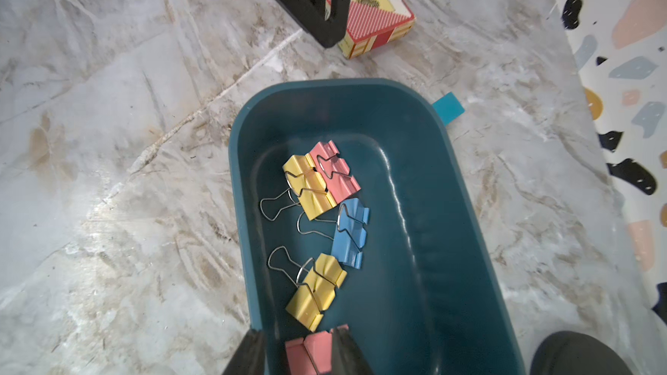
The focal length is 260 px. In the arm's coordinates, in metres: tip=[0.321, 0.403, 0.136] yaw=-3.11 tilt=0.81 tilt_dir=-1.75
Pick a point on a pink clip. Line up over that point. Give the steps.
Pink clip: pixel (308, 358)
Going straight down, the gripper lands at: (270, 314)
Error right in the image ~ 0.028 m
Error up in the image ~ -0.027 m
Image right, in the arm's axes = (cos(yaw), sin(yaw)) = (cos(-3.11), sin(-3.11)) = (-1.000, -0.032)
Image up, in the arm's axes = (-sin(yaw), cos(yaw)) = (0.032, -1.000)
Move = error right * image right + error up * image up = 0.028 * (-1.000, -0.032) + (-0.027) * (0.032, -1.000) = (-0.029, 0.026) m
New position = tip + move = (0.321, 0.403) + (-0.029, 0.026) = (0.292, 0.429) m
Length of the move = sqrt((-0.029)**2 + 0.026**2) = 0.039 m
Lined up before moving (within 0.02 m)? 0.039 >= 0.02, so no
